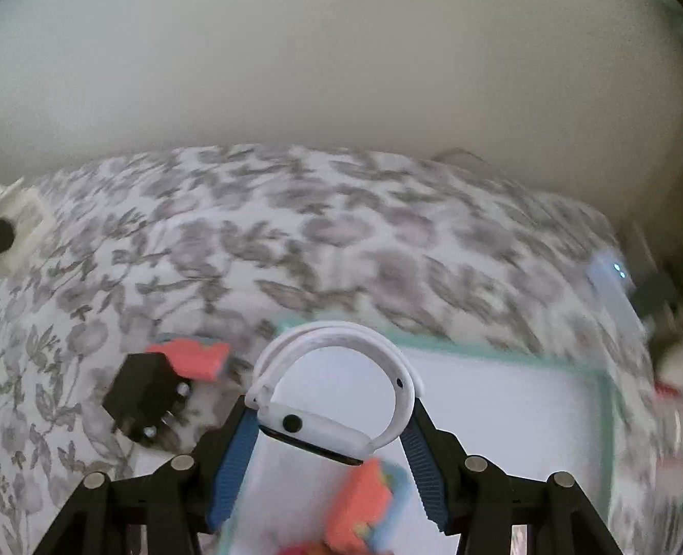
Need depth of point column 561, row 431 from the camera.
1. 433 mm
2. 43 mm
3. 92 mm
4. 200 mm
4. 200 mm
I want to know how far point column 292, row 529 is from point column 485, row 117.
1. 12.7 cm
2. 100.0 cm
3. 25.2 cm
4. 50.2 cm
4. 50.2 cm
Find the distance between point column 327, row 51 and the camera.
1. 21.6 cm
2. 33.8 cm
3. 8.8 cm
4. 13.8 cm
2. 33.8 cm
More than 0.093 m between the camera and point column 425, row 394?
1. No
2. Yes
2. Yes
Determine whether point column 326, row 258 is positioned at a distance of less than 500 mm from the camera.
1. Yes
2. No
1. Yes
